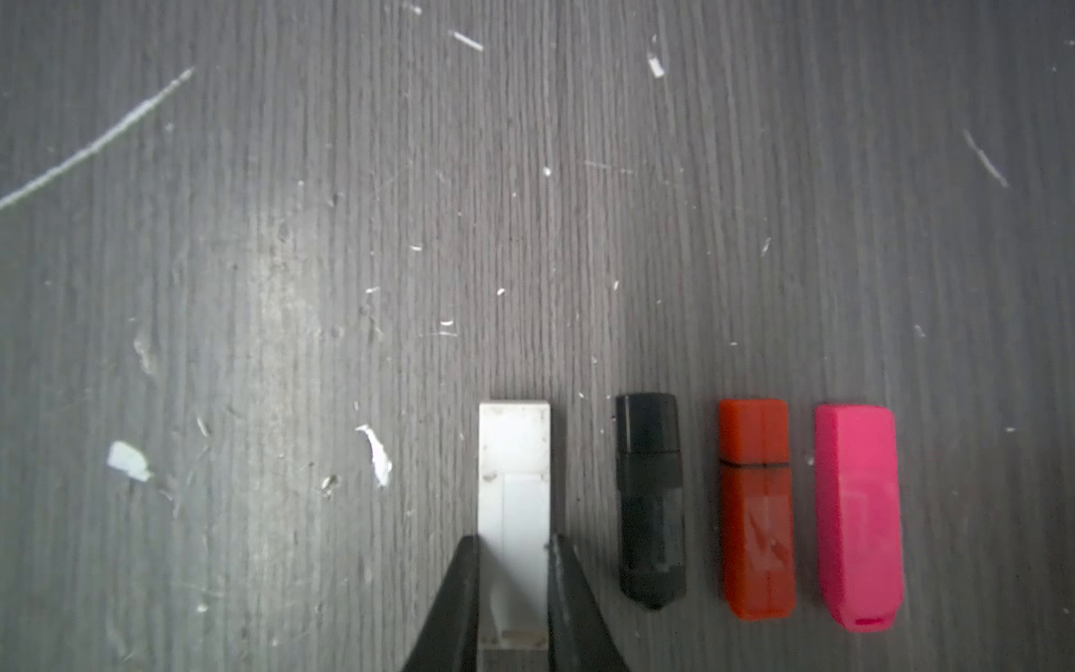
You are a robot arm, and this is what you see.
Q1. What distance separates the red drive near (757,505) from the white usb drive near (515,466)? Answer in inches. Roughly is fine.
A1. 3

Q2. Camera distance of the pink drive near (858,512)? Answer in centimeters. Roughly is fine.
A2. 10

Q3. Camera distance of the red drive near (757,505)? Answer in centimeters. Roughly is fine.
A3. 10

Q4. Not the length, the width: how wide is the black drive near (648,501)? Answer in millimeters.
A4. 17

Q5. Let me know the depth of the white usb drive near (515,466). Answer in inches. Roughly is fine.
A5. 4

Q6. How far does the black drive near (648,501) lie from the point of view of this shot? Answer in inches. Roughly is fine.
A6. 4

